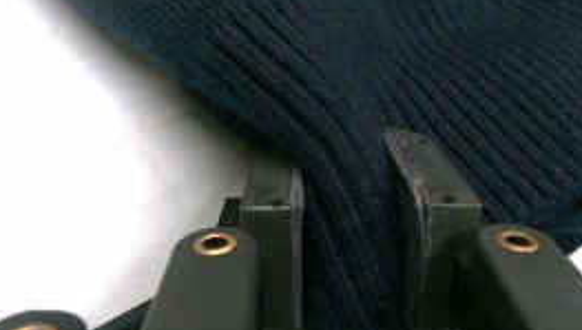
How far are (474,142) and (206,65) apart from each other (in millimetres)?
64

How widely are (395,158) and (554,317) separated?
49 mm

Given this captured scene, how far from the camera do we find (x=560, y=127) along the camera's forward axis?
0.114 meters

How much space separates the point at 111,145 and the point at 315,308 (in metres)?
0.060

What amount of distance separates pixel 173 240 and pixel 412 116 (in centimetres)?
6.3

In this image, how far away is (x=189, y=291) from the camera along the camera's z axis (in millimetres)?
66

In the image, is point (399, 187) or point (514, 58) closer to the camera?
point (399, 187)

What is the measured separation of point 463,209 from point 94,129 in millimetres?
84

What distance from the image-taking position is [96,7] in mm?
119

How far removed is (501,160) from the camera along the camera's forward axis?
0.357ft

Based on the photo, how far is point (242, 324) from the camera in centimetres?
5.9

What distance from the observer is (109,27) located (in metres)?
0.120

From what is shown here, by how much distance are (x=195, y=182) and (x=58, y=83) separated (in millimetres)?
41

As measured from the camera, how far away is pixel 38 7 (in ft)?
0.427

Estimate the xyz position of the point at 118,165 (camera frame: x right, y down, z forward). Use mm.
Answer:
(-39, 0, 111)

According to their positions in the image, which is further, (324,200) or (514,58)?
(514,58)

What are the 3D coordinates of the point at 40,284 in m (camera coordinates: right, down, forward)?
(-0.048, 0.023, 0.092)

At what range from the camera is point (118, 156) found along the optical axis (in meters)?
0.112

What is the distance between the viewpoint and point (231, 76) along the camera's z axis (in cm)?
10.5

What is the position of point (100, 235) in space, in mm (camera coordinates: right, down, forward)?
(-39, 15, 101)
